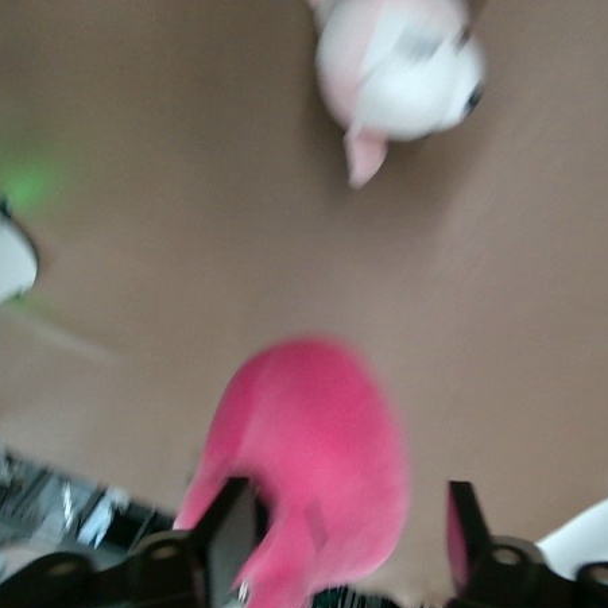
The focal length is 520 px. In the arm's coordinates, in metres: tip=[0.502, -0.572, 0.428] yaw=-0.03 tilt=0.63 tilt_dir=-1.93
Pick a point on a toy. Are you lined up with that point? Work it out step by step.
Toy: at (317, 452)
Spot straight below the gripper: (358, 493)
Offset right in the image ≈ -0.014 m
Offset up in the image ≈ 0.012 m
Image right, in the arm's axes = (cos(yaw), sin(yaw)) = (cos(-0.03), sin(-0.03)) = (1.000, -0.030)
Image up, in the arm's axes = (-sin(yaw), cos(yaw)) = (0.030, 1.000)
Move = offset right × image right + offset up × image up = -0.014 × (1.000, -0.030) + 0.012 × (0.030, 1.000) = (-0.014, 0.012) m
Goal = tip + move = (0.502, -0.572) + (-0.014, 0.012) = (0.488, -0.560) m
Length of the move = √((-0.014)² + 0.012²) = 0.018 m
Lined up (within 0.02 m)? 0.018 < 0.02, so yes
